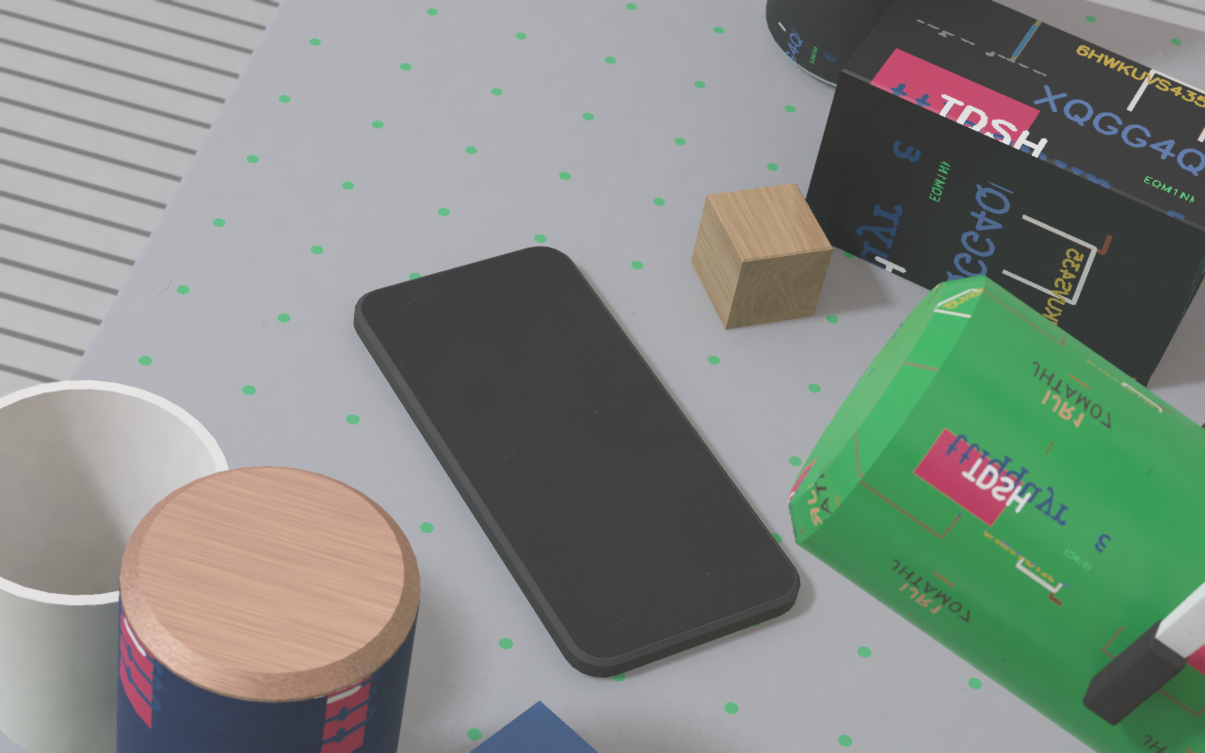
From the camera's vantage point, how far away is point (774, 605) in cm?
72.7

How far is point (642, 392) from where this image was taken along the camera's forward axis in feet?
2.54

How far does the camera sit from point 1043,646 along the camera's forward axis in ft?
1.71

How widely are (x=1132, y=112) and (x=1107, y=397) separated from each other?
0.30 meters

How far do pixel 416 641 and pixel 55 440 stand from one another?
0.386 ft

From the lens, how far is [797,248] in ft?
2.61

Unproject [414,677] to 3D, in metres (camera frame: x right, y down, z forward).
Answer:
(-0.051, 0.082, 0.700)

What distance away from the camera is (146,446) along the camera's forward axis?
0.66m

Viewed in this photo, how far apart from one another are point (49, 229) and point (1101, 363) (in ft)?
5.42

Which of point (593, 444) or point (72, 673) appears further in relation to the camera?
point (593, 444)

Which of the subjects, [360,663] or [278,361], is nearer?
[360,663]

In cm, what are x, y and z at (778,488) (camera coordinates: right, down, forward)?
(5.3, 3.4, 76.7)

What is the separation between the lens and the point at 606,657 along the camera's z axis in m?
0.70

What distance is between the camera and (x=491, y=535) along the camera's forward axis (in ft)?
2.40

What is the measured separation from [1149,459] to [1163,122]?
30.7 centimetres

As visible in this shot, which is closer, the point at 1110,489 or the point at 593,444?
the point at 1110,489

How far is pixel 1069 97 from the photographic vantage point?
2.643ft
